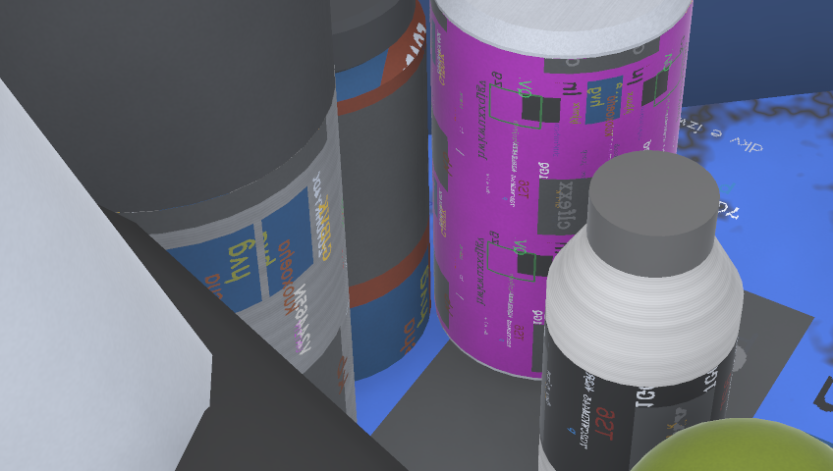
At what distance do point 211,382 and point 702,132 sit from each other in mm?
338

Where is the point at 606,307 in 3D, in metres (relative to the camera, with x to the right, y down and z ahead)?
(0.044, 0.017, 0.400)

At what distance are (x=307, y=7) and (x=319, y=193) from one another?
4.5 cm

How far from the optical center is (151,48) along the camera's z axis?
29.6 centimetres

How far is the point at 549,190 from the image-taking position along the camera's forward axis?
43.5 cm

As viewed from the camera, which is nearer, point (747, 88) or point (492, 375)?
point (492, 375)

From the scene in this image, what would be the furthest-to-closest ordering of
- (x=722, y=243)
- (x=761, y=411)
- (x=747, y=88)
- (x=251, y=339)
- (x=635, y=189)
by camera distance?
1. (x=747, y=88)
2. (x=722, y=243)
3. (x=761, y=411)
4. (x=635, y=189)
5. (x=251, y=339)

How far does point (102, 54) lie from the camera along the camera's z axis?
29.5cm

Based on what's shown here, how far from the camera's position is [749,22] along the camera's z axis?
1.830 ft

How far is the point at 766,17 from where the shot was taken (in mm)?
558

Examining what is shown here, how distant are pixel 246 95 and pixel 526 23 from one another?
0.378 ft

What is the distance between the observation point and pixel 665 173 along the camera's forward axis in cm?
40.1

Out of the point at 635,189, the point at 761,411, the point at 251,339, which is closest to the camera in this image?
the point at 251,339

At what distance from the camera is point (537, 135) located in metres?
0.42

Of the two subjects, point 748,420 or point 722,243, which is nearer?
point 748,420

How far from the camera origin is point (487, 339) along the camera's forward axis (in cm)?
48.0

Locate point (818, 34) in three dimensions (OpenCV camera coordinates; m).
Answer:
(0.132, -0.066, 0.566)

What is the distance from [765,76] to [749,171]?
40 mm

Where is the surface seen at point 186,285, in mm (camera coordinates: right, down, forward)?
(-39, 8, 290)

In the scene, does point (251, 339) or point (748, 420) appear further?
point (748, 420)

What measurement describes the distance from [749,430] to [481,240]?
0.10m

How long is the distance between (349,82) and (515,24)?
0.04 meters

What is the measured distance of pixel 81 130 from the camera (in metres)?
0.31
